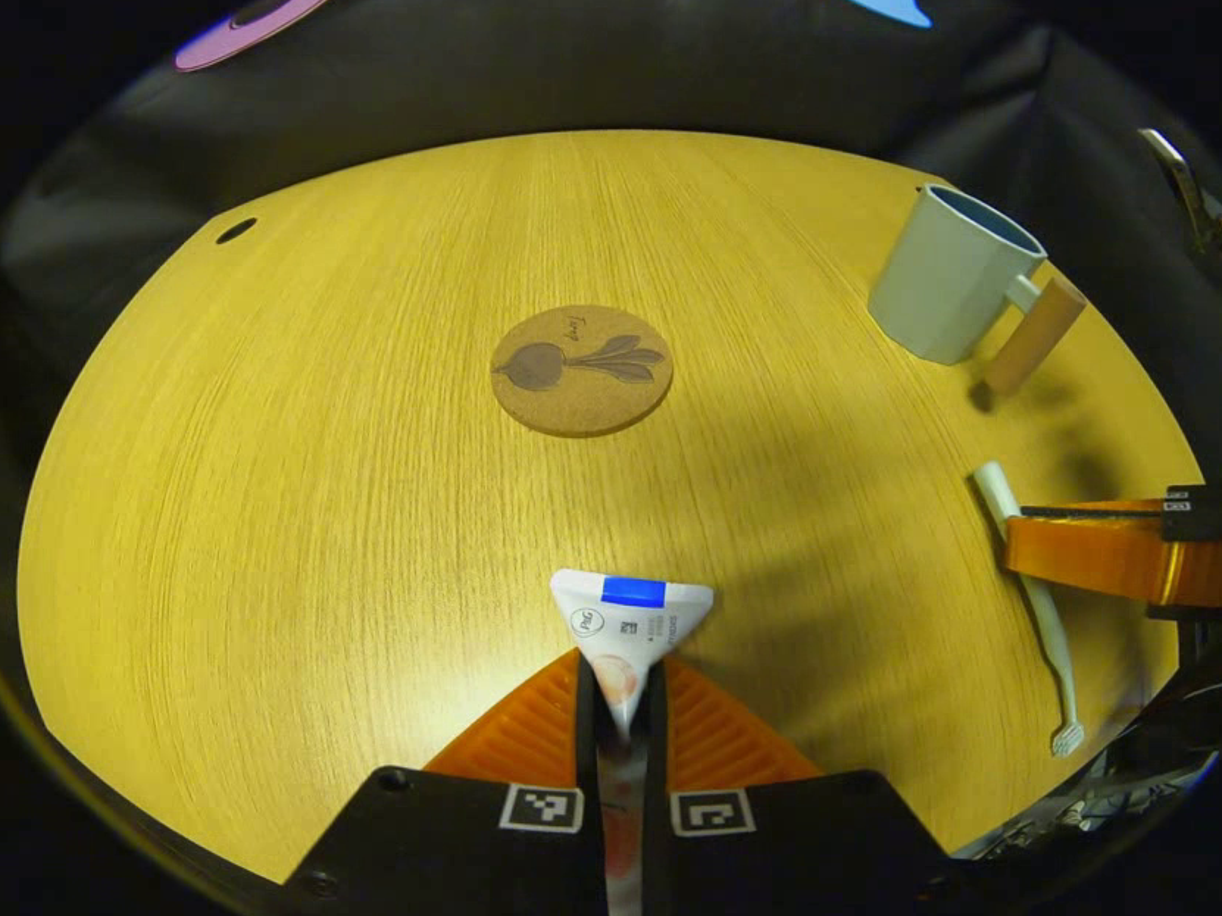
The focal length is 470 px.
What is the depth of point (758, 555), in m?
0.17
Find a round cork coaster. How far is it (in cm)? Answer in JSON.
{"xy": [581, 360], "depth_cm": 20.9}
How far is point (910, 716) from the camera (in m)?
0.14
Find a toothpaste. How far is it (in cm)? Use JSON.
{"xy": [627, 615], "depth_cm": 13.3}
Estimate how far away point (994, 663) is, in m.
0.14
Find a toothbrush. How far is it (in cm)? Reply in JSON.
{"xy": [993, 482], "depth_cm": 17.2}
